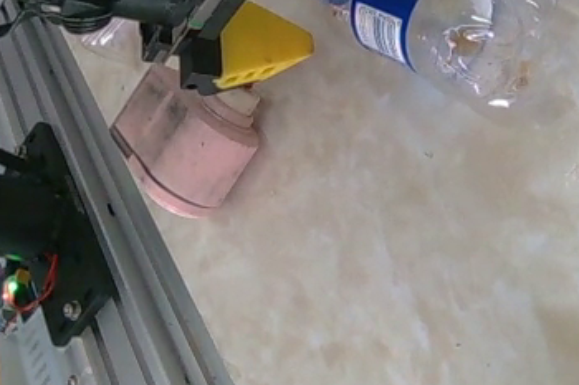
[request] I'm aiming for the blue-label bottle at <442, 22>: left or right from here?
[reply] right
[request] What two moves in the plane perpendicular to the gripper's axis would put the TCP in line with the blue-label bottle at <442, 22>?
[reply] right by 5.9 cm, down by 2.1 cm
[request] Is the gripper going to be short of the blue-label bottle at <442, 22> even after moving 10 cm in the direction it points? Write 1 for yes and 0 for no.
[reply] 1
